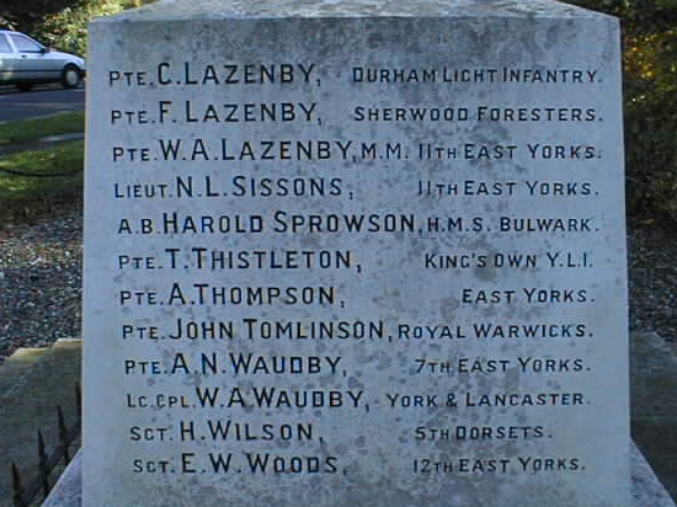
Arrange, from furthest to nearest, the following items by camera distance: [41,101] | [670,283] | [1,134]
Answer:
1. [41,101]
2. [1,134]
3. [670,283]

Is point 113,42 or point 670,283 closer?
point 113,42

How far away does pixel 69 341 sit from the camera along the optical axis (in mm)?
4974

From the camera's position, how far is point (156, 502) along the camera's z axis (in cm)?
234

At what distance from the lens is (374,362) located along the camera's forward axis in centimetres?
232

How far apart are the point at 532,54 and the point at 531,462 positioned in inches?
44.1

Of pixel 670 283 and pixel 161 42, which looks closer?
pixel 161 42

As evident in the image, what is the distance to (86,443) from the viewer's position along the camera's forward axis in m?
2.31

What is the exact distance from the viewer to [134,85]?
2211 mm

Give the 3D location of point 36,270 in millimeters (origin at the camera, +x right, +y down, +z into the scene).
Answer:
(-2633, 145, 7290)

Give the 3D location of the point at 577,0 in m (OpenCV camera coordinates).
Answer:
(2.21, -2.33, 7.69)

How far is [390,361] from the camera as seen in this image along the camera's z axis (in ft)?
7.62

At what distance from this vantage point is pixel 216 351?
7.58 ft

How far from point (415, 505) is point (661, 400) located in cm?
196

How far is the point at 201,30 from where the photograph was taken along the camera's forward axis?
2.20 metres

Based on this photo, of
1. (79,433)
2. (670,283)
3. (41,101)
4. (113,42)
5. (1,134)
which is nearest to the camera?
(113,42)

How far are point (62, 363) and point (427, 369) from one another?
2.85m

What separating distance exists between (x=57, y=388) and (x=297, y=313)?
2356 mm

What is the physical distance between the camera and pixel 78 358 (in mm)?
4619

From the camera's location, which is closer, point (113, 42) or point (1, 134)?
point (113, 42)

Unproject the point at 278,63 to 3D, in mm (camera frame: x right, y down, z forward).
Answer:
(-158, -505, 2216)

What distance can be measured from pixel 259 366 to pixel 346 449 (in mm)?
340

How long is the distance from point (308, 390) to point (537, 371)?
0.64 meters
